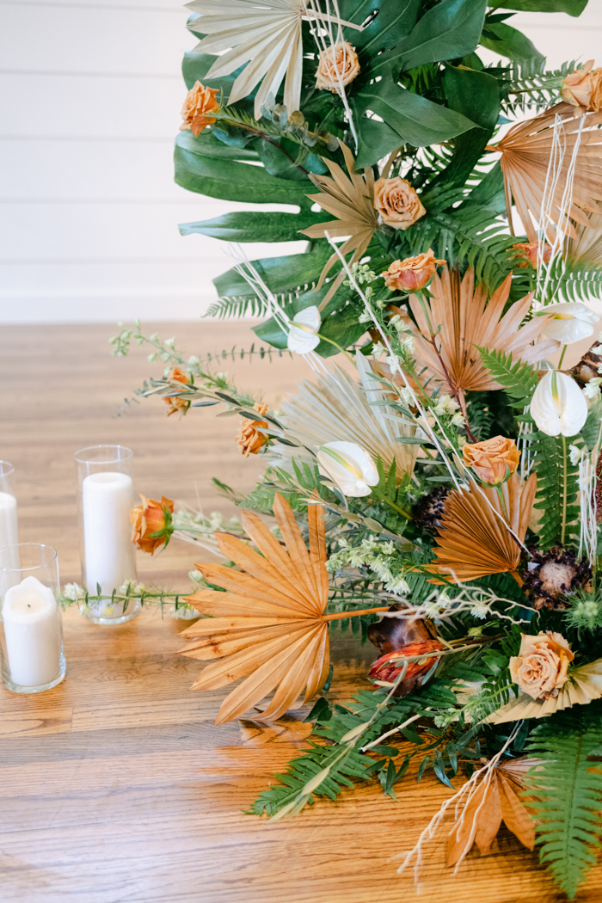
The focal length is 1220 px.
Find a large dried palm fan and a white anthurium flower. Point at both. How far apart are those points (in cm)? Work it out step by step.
Large dried palm fan: pixel (473, 331), depth ≈ 147.8 cm
White anthurium flower: pixel (559, 405), depth ≈ 129.0 cm
Difference across the image ≈ 11.6 cm
Depth difference = 147.8 - 129.0 = 18.8 cm
Straight-line distance = √(difference across the image² + depth difference²) = √(11.6² + 18.8²) = 22.1 cm
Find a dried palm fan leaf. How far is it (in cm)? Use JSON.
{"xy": [266, 617], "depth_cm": 137.6}
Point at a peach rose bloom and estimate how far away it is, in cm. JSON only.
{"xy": [542, 665], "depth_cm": 127.0}
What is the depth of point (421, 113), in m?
1.560
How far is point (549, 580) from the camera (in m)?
1.337
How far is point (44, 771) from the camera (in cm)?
137.0
